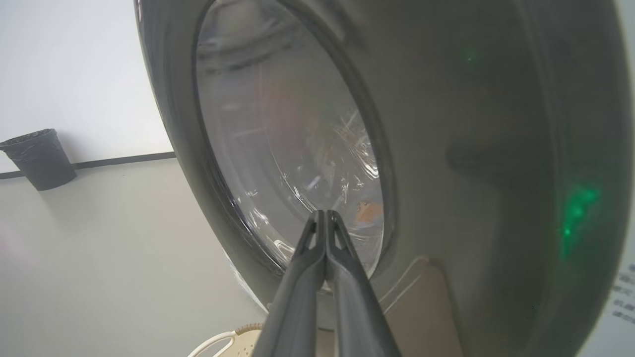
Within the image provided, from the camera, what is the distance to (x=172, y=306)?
24.35 inches

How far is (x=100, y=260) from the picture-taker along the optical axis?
77.7cm

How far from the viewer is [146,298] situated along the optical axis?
2.106ft

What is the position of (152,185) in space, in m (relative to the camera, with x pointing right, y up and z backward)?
(-0.817, -0.041, -1.205)

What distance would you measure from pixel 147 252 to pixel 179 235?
0.107 meters

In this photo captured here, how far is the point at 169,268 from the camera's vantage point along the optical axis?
729 millimetres

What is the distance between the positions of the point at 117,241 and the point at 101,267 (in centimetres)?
12.9

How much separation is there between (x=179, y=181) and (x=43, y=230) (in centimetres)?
54.8

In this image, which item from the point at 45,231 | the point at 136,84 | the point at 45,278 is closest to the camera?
the point at 45,278

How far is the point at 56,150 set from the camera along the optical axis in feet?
3.927

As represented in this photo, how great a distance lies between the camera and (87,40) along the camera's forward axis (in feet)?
3.367

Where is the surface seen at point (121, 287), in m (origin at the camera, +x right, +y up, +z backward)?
(-0.560, -0.316, -0.680)

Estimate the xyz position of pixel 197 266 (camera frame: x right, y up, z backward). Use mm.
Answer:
(-359, -269, -733)

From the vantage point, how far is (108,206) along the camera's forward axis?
1.075 m

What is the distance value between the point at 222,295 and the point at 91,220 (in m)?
0.789

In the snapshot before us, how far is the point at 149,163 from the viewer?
4.836ft

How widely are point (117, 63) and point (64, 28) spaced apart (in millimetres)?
225

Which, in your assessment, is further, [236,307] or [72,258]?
[72,258]

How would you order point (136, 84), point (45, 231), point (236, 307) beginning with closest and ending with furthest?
point (236, 307)
point (45, 231)
point (136, 84)

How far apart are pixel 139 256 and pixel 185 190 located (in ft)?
1.317

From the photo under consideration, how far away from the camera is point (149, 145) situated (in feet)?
4.525

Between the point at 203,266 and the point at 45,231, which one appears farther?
the point at 45,231
